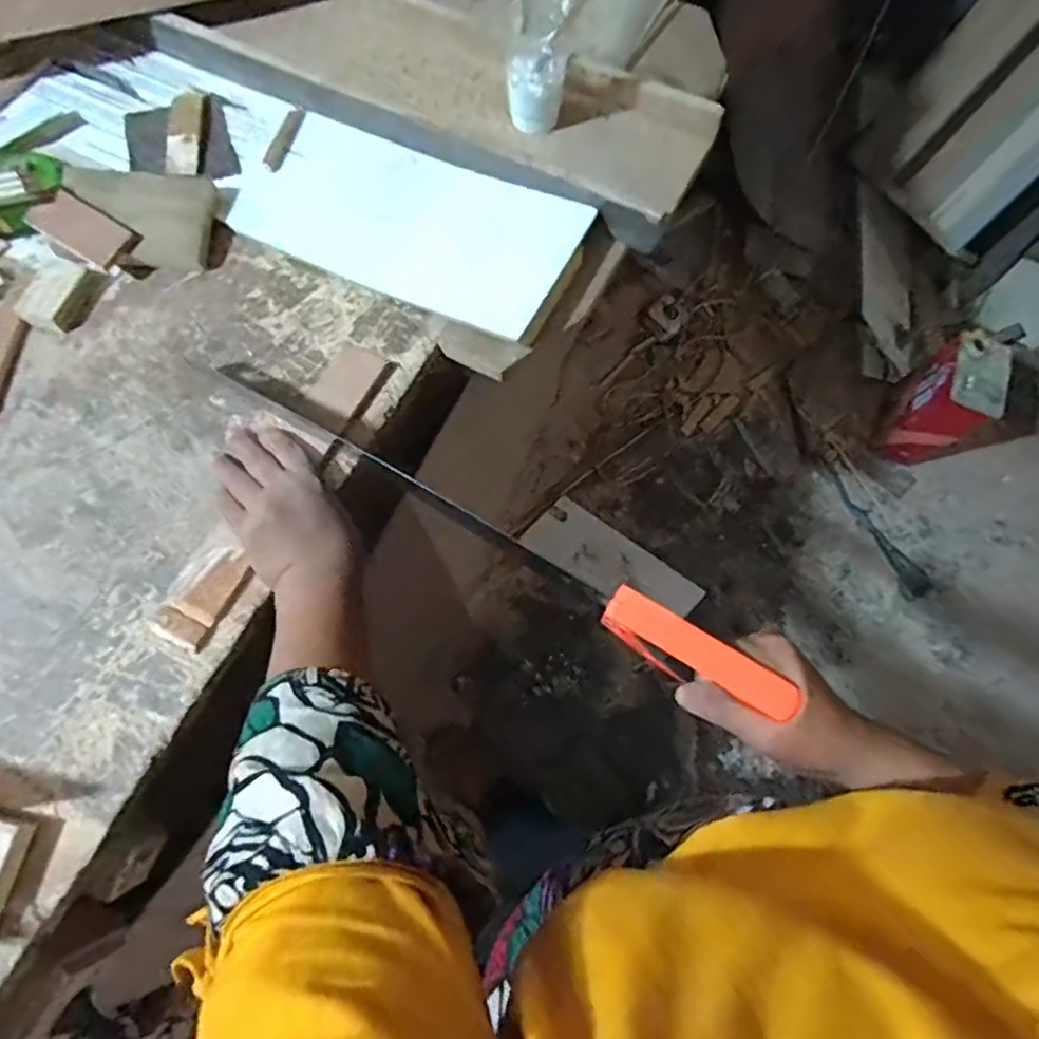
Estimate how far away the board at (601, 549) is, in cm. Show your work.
Opposite edges: (539, 517), (688, 615)
Actual span ~ 36.8 cm
Span in pixels = sqrt((688 - 539)**2 + (615 - 517)**2) = 178 px
Focal length ~ 640 px
Depth = focal length * actual span / span in pixels = 640 * 36.8 / 178 = 132.3 cm
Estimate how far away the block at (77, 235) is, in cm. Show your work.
Opposite edges: (36, 204), (130, 262)
Actual span ~ 9.5 cm
Span in pixels = sqrt((130 - 36)**2 + (262 - 204)**2) = 110 px
Depth = focal length * actual span / span in pixels = 640 * 9.5 / 110 = 55.3 cm
